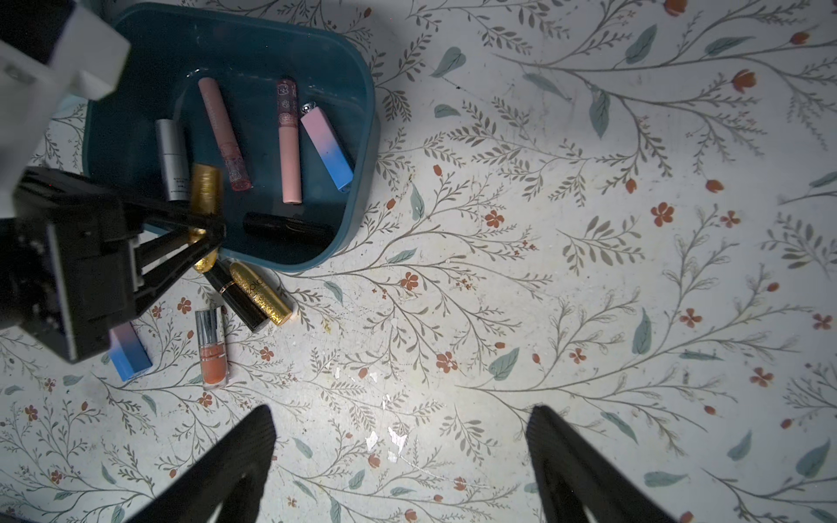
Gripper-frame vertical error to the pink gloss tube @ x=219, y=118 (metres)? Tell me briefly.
Move the gripper 0.073 m up.
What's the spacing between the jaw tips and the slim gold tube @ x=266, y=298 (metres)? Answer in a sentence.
Measured from the fingertips, the slim gold tube @ x=266, y=298 is 0.226 m away.
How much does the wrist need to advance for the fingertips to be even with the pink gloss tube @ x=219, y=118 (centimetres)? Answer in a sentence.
Measured along the approach axis, the fingertips are short of the pink gloss tube @ x=219, y=118 by 23.4 cm.
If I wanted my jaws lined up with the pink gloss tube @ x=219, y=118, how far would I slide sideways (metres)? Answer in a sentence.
Measured sideways from the fingers, the position of the pink gloss tube @ x=219, y=118 is 0.175 m left.
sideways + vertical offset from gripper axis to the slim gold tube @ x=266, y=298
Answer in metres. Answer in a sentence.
It's 0.134 m left and 0.069 m down in the gripper's frame.
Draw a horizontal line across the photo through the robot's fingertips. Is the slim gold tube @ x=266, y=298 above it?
Yes.
